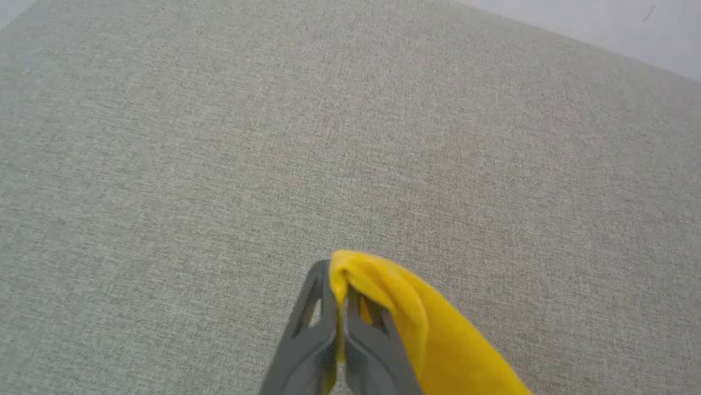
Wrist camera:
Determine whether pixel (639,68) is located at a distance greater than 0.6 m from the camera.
No.
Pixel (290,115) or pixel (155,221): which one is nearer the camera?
Pixel (155,221).
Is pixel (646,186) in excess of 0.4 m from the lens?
No.
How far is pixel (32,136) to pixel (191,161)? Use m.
0.082 m.
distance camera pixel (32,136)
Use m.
0.207 m.
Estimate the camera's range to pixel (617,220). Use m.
0.221 m.
